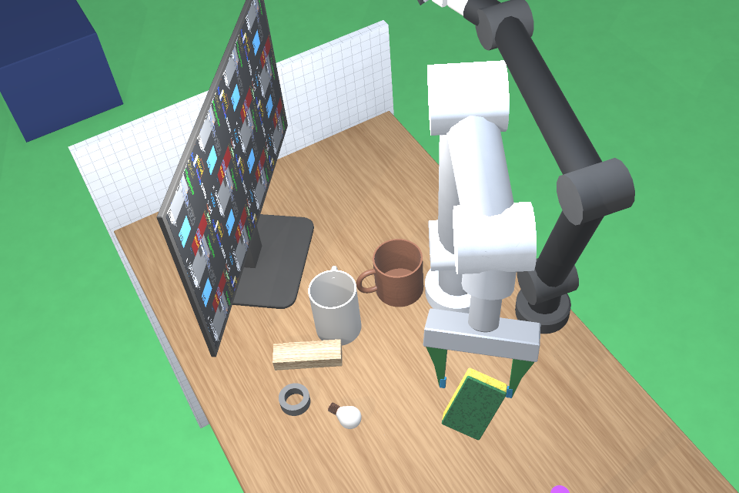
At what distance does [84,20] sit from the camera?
120.26 inches

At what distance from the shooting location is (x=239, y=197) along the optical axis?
4.750 feet

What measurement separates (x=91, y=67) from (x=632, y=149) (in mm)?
1946

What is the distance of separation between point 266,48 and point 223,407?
2.110 ft

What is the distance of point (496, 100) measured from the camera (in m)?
1.027

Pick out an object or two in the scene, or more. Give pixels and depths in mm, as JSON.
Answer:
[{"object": "block", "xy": [307, 354], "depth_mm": 1461}]

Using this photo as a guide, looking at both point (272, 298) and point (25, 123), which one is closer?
point (272, 298)

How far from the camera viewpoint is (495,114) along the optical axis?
1035 mm

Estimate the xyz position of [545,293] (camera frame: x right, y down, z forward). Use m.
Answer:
(0.290, 0.078, 1.401)

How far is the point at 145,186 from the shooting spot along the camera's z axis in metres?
1.674

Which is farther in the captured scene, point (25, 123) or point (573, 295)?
point (25, 123)

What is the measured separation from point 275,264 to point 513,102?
1752 millimetres

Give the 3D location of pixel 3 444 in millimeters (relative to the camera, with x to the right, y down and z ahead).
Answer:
(-1016, 550, 2356)

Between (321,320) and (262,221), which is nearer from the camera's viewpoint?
(321,320)

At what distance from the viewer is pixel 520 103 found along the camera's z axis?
10.185 feet

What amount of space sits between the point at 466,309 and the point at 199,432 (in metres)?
1.130

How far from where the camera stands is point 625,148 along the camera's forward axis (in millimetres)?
2922

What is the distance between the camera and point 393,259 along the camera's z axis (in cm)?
157.0
